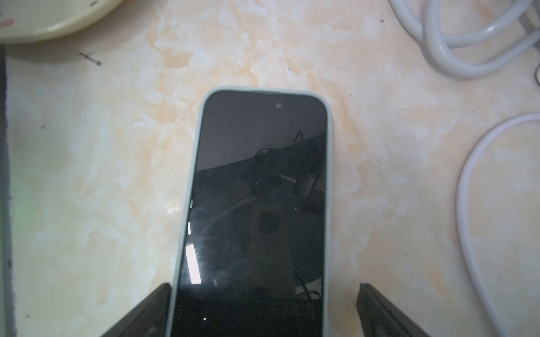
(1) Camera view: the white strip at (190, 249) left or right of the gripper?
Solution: left
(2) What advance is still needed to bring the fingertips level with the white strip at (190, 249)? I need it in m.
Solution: 0.006 meters
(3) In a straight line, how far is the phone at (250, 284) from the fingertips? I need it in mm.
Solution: 10 millimeters
